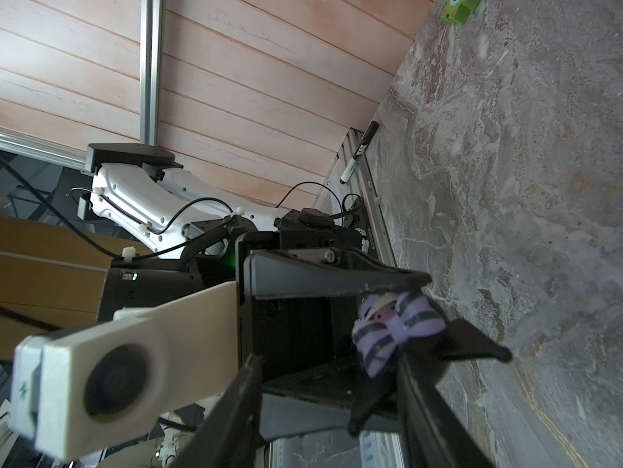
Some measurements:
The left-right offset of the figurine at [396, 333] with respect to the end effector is 2 cm to the right.
